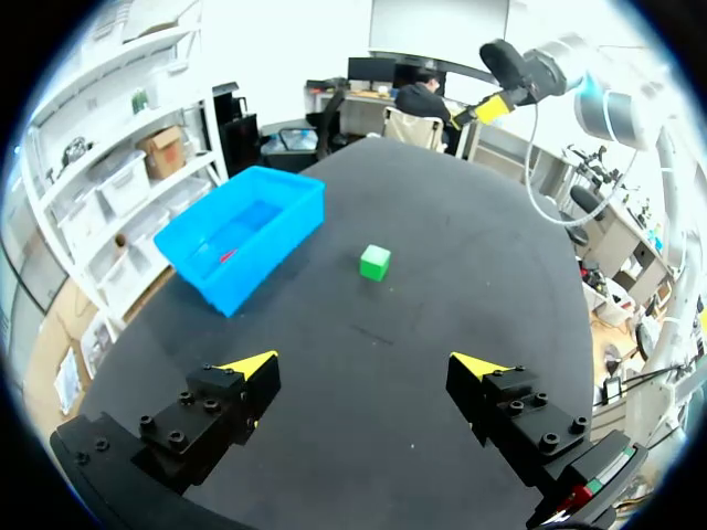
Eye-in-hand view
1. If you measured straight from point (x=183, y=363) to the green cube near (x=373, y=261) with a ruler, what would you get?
It comes to 26.8 cm.
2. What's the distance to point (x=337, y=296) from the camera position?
28.1 cm from the camera.
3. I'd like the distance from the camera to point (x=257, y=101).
Roughly 156.4 cm from the viewpoint.
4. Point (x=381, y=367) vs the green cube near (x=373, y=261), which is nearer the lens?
It looks like point (x=381, y=367) is nearer.
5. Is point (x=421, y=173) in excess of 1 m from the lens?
No.
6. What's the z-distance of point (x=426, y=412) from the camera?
Its depth is about 19.5 cm.
